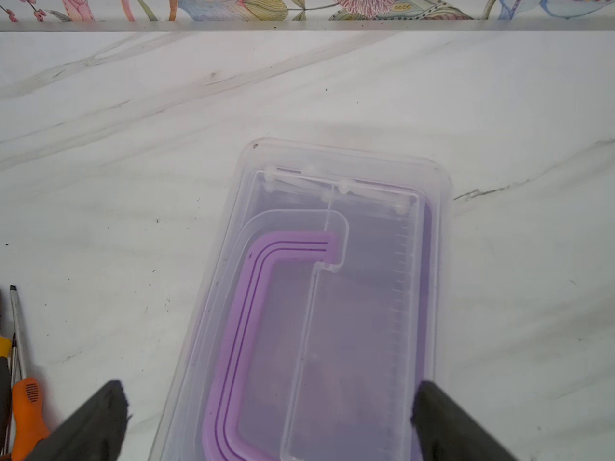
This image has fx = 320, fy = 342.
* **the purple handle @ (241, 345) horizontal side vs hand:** left
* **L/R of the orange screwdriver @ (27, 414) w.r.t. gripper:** left
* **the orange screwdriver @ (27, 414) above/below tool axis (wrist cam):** 17.9 cm down
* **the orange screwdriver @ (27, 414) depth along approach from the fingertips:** 11.8 cm
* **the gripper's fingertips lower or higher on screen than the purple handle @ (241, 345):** lower
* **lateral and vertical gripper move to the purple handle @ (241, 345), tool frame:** 2.0 cm left, then 14.1 cm down
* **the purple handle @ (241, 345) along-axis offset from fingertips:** 15.1 cm
